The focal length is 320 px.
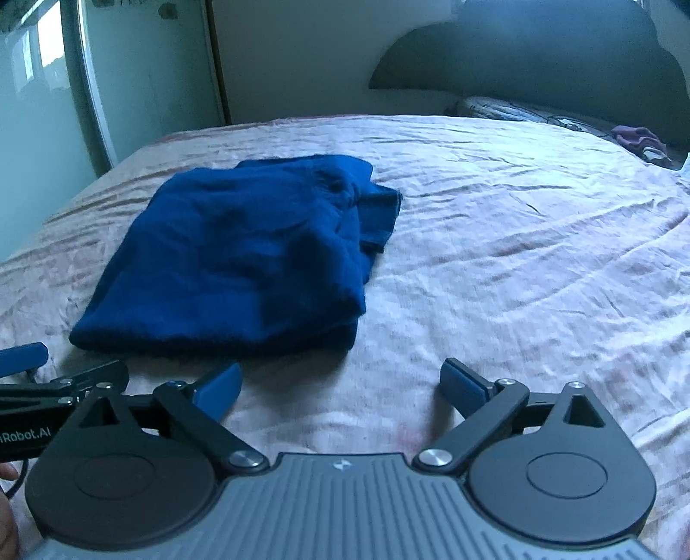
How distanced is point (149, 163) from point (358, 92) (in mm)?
1081

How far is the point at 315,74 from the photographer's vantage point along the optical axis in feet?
4.099

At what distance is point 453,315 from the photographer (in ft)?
0.594

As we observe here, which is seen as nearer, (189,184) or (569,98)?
(189,184)

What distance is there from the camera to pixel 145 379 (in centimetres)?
15.8

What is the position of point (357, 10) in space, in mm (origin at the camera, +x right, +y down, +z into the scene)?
(71, -1199, 1015)

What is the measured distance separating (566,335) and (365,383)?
123 millimetres

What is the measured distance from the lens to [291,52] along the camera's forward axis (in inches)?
46.84

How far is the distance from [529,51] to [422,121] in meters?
1.036

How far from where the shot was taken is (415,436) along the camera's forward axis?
0.129 m

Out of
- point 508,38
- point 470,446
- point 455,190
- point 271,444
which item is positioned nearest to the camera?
point 470,446

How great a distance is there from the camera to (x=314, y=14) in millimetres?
1052

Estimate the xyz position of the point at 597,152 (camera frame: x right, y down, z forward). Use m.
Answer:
(0.500, -0.262, 0.439)

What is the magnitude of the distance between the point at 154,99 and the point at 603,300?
1.400 metres

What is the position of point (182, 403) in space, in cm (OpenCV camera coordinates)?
(-4.4, 3.2, 7.7)

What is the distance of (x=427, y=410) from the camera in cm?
13.9

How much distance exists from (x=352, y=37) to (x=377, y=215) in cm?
135.7

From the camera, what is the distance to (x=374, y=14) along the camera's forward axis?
3.331ft

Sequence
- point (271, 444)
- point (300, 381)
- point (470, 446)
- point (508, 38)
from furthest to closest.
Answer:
point (508, 38)
point (300, 381)
point (271, 444)
point (470, 446)

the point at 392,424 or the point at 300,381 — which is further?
the point at 300,381

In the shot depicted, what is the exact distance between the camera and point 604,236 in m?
0.227

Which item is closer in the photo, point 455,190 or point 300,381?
point 300,381

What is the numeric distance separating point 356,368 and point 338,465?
103mm
